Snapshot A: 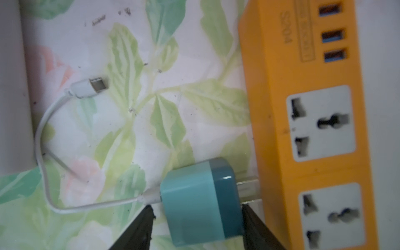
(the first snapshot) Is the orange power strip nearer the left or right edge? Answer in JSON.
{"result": "right"}
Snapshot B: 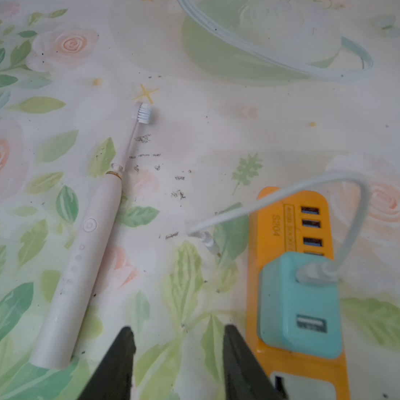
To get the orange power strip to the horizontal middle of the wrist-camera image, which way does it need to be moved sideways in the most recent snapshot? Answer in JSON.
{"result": "left"}
